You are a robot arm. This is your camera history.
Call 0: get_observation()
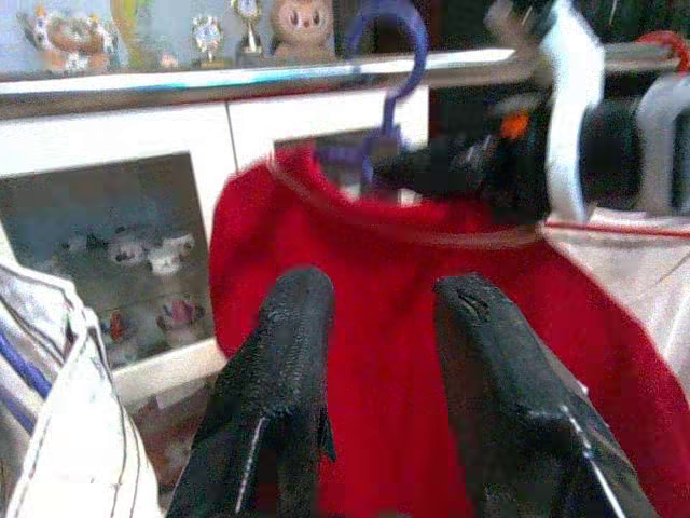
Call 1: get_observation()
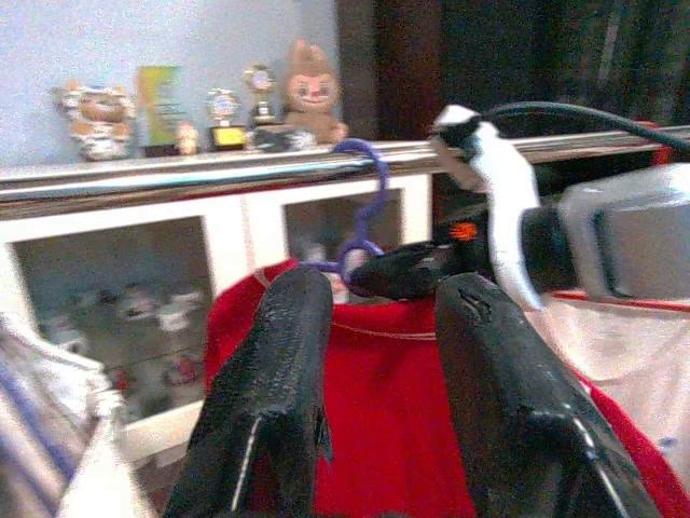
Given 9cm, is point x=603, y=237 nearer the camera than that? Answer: no
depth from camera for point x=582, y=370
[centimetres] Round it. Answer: approx. 48cm
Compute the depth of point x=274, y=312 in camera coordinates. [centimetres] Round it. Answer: approx. 8cm
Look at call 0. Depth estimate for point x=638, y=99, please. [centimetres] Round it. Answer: approx. 17cm
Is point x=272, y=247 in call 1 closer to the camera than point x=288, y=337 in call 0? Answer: no
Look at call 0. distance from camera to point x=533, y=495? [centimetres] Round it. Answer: approx. 6cm
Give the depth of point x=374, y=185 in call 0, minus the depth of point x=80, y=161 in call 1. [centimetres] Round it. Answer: -57cm
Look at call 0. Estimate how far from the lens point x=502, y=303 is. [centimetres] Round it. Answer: approx. 8cm
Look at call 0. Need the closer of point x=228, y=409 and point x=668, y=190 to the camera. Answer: point x=228, y=409
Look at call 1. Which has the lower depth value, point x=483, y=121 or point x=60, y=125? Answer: point x=483, y=121
